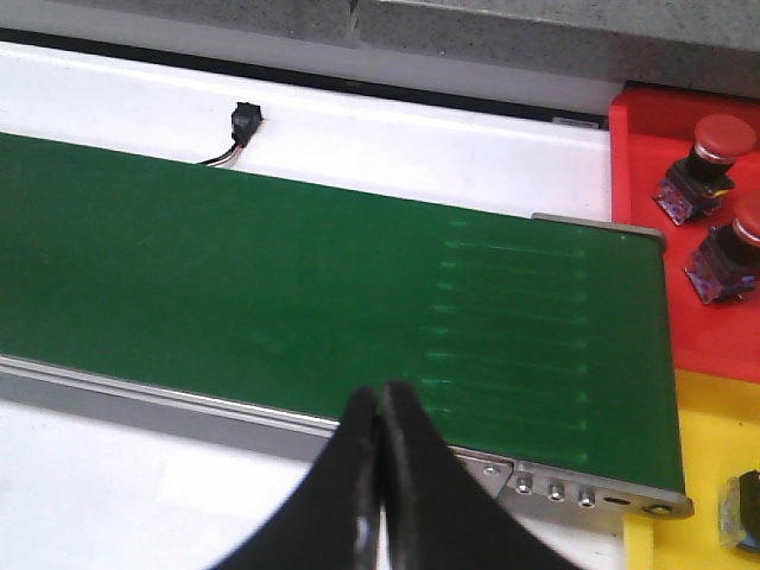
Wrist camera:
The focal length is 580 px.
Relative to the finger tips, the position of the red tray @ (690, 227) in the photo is higher.
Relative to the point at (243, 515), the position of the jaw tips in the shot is higher.
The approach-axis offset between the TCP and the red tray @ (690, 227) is 31.9 centimetres.
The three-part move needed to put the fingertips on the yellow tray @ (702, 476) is 18.2 centimetres right, 15.4 centimetres down and 16.9 centimetres forward.
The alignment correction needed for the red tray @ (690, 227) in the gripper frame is 23.2 centimetres right and 5.1 centimetres down.
